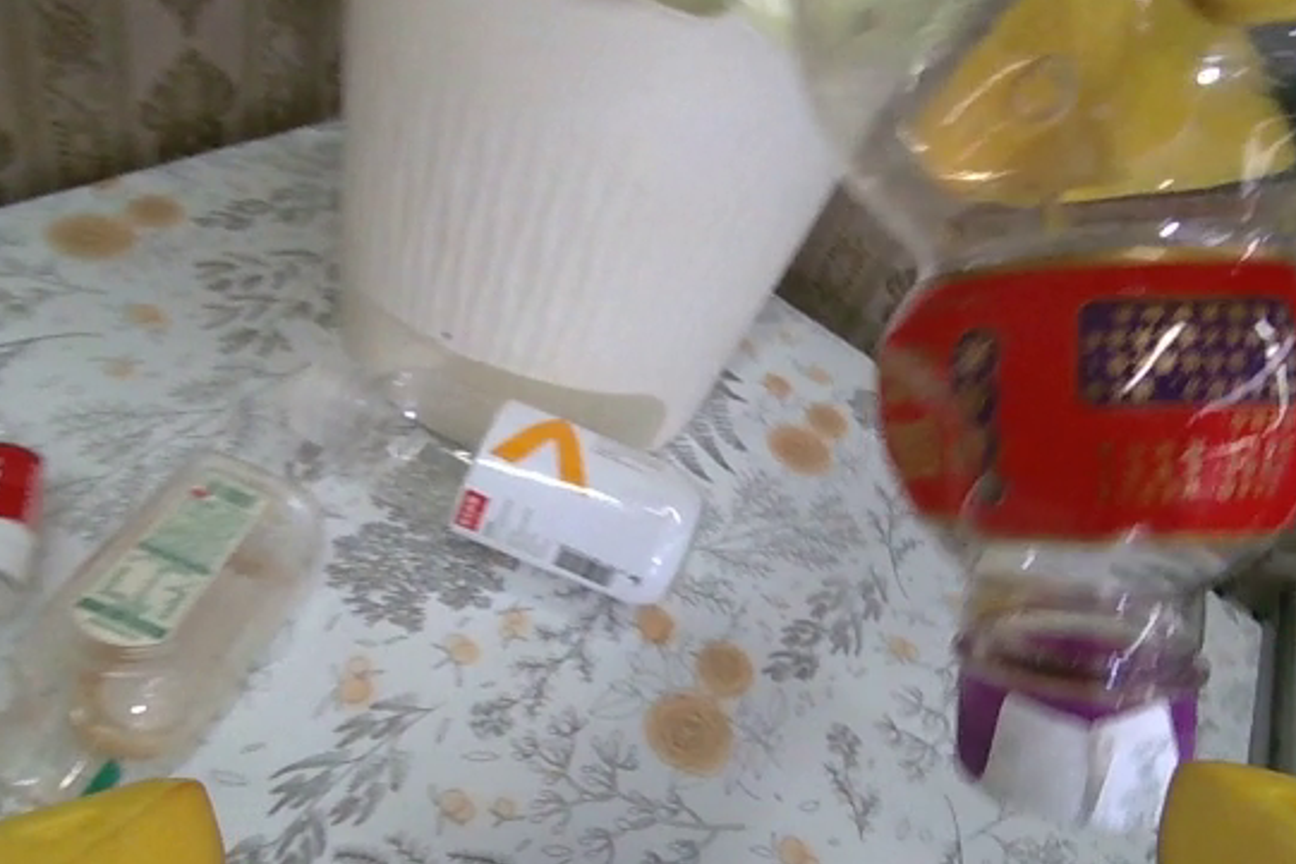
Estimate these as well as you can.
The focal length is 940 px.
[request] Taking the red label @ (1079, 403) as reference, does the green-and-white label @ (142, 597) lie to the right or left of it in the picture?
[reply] left
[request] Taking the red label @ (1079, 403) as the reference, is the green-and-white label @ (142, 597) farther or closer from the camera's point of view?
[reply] farther
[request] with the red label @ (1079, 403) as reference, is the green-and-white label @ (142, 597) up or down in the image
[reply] down
